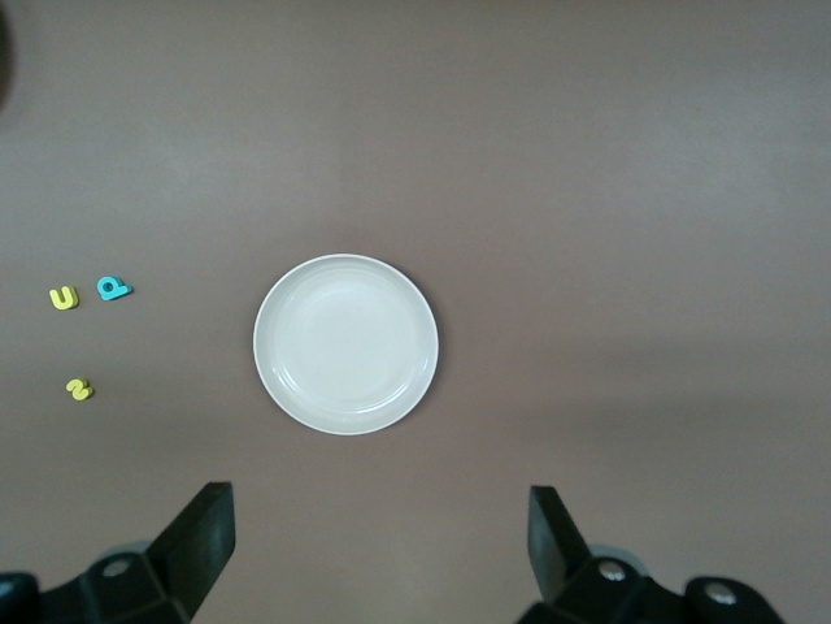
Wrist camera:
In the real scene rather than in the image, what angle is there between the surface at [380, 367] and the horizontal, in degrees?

Approx. 2°.

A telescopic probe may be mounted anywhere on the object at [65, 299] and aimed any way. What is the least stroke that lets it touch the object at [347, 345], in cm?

Approx. 20.8 centimetres.

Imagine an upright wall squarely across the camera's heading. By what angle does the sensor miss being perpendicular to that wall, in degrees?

Approx. 9°.

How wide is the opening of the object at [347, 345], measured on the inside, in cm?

Approx. 18.5 centimetres.

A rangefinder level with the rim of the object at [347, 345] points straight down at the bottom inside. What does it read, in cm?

Approx. 1.7 centimetres.

